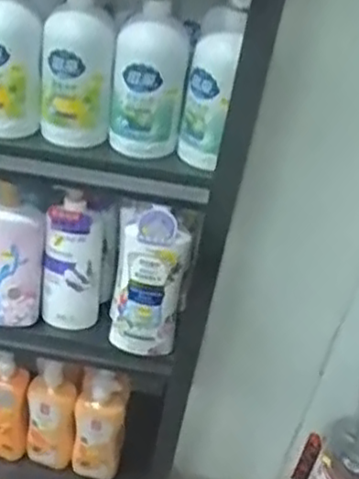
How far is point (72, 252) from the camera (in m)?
1.135
